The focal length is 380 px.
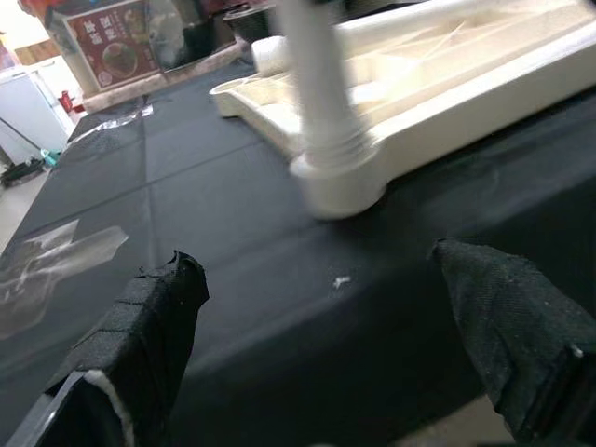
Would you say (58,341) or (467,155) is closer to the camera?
(58,341)

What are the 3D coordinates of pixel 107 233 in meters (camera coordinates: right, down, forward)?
(-0.167, 0.009, 0.326)

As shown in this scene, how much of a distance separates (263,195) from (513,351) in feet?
0.821

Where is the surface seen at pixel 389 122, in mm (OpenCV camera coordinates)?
(59, -67, 253)

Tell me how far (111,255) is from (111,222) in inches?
2.46

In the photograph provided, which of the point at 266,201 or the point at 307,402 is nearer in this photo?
the point at 307,402

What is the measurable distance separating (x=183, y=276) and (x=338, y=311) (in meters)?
0.111

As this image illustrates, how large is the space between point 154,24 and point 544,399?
1.232m

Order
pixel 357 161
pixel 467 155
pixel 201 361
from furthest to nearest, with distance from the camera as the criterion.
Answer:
pixel 467 155 → pixel 357 161 → pixel 201 361

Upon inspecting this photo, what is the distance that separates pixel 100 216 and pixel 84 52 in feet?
2.972

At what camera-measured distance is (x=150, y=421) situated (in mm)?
68

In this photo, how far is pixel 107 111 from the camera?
806 millimetres

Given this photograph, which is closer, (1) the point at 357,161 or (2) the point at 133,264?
(1) the point at 357,161

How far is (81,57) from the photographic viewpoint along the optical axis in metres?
1.033

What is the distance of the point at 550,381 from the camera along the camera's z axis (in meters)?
0.064

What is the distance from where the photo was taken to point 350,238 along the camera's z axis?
0.737 ft

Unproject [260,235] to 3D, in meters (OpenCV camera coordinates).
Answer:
(-0.028, 0.008, 0.258)

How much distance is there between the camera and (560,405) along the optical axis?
0.064 metres

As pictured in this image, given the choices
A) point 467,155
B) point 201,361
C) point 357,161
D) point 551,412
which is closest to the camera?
point 551,412

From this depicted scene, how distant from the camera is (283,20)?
0.187 meters

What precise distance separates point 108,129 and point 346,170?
1.843 ft

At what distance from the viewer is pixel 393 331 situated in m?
0.192

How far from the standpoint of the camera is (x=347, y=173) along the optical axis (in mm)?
220
